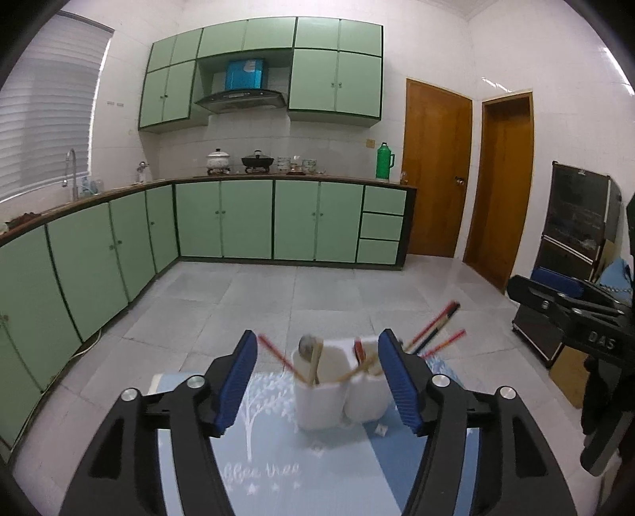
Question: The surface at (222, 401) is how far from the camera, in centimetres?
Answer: 7.4 cm.

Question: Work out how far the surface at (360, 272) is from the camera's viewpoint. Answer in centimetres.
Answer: The depth is 212.0 cm.

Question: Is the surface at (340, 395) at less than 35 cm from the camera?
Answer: yes

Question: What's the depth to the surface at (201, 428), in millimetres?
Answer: 60 mm or so.

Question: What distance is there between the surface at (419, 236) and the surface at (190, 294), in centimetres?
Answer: Just about 242.3 cm.

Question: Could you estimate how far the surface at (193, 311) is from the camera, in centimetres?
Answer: 139.7 cm.

